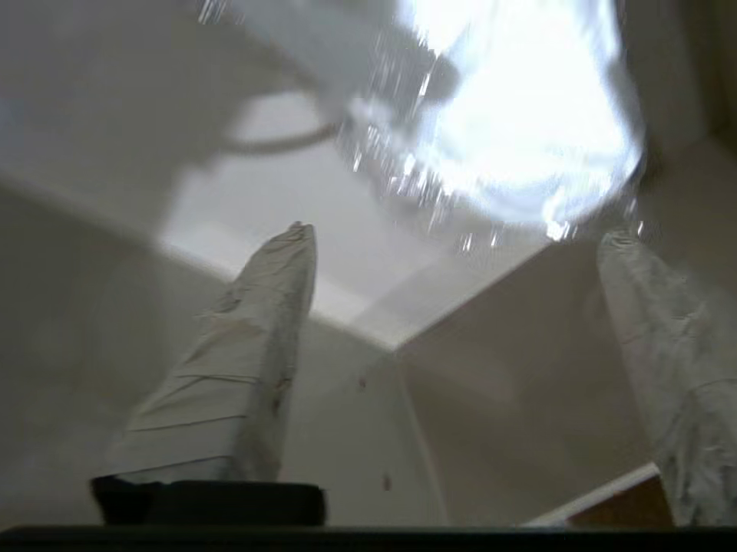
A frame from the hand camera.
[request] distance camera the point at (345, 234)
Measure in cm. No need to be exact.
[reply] around 29 centimeters
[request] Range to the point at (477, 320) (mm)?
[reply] around 341 millimeters
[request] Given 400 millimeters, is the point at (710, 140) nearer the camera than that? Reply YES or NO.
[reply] YES
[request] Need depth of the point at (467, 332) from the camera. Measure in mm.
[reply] around 342 millimeters
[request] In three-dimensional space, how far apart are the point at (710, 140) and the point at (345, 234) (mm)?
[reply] around 226 millimeters
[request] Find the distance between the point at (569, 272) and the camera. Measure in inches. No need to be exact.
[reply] around 12 inches
